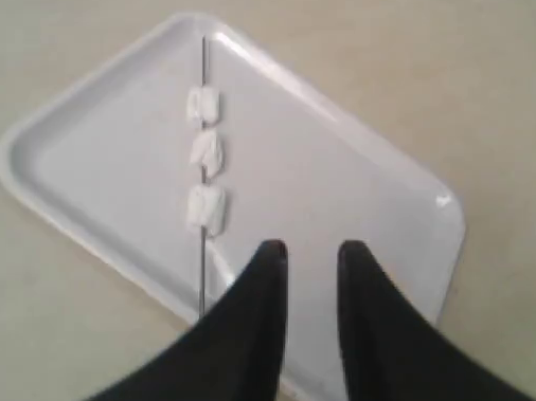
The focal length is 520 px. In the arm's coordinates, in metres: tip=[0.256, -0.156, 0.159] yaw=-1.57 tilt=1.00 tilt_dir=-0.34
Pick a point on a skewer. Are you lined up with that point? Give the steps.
Skewer: pixel (202, 273)
Going straight down, the gripper lands at: (144, 375)
Offset right in the image ≈ 0.022 m
Offset up in the image ≈ 0.051 m
Image right, in the arm's axes = (cos(yaw), sin(yaw)) = (cos(-1.57), sin(-1.57)) = (0.001, -1.000)
Image up, in the arm's axes = (-sin(yaw), cos(yaw)) = (1.000, 0.001)
Move = offset right · image right + offset up · image up = 0.022 · (0.001, -1.000) + 0.051 · (1.000, 0.001) = (0.051, -0.022) m
Goal = tip + move = (0.256, -0.156) + (0.051, -0.022) = (0.307, -0.178) m
Length of the move = √(0.051² + (-0.022)²) = 0.056 m
Lined up (within 0.02 m)? 0.056 ≥ 0.02, so no
